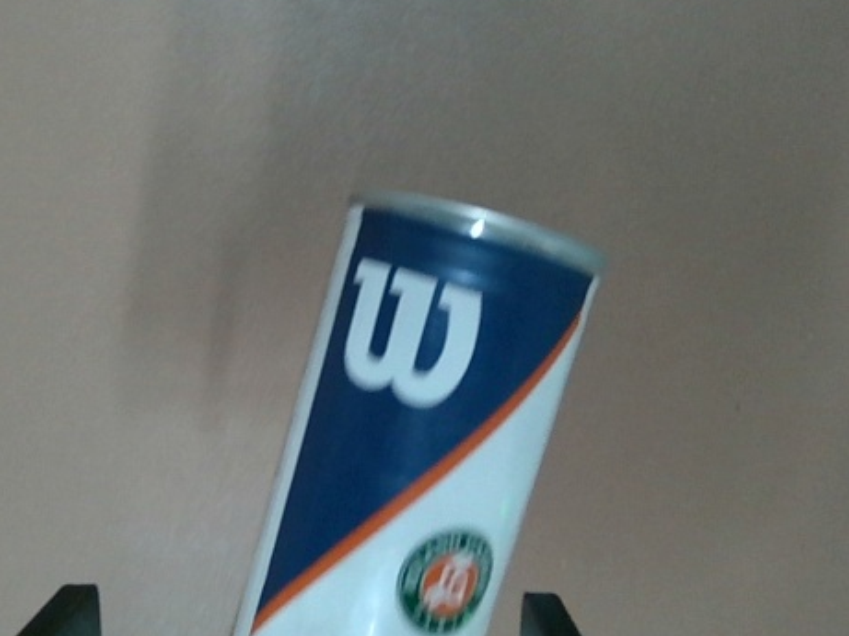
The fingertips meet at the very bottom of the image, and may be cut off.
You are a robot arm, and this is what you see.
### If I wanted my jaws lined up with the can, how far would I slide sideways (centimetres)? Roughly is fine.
right by 3

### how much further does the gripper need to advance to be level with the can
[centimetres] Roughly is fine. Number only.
2

